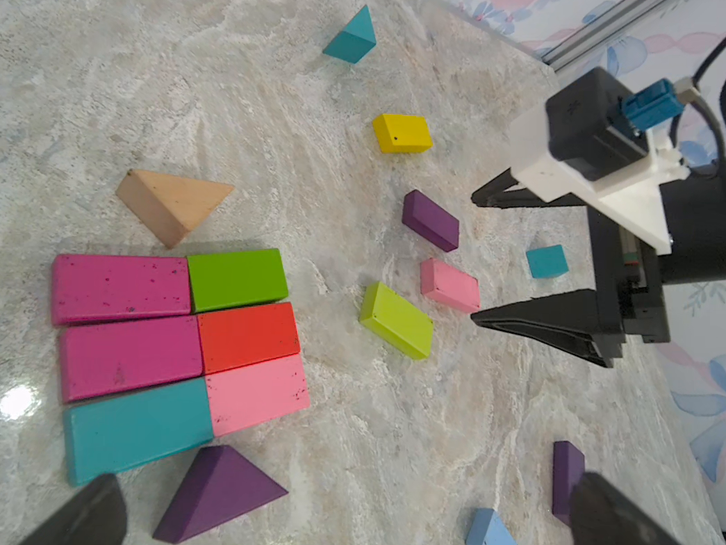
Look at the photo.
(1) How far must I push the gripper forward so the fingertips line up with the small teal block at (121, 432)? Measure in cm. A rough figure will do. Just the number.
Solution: 8
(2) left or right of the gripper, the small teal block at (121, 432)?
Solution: left
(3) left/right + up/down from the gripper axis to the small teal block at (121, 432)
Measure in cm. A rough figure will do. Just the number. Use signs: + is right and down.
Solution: (-10, +8)
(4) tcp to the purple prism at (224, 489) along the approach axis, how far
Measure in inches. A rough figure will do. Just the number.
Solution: 3
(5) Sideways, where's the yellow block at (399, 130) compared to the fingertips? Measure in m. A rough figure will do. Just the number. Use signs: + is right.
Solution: +0.04
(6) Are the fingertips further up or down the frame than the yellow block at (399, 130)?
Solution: down
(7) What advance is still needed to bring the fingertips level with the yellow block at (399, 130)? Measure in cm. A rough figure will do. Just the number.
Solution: 35
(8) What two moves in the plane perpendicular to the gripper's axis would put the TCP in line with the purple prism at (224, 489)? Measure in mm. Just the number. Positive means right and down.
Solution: (-57, +106)
